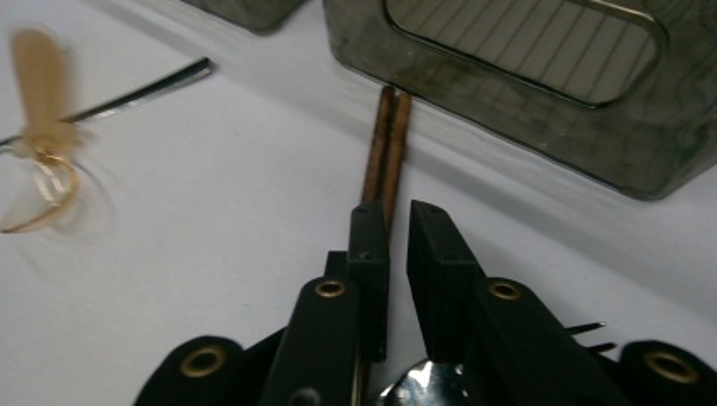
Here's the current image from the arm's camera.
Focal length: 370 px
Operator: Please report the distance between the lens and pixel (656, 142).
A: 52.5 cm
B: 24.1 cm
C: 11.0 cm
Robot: C
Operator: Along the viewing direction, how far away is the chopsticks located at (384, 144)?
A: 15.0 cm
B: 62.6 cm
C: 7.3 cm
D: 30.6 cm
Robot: A
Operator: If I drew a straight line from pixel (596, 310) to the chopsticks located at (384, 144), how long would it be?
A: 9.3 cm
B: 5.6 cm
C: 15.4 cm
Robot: A
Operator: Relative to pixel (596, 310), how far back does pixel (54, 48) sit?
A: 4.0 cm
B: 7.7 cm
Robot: B
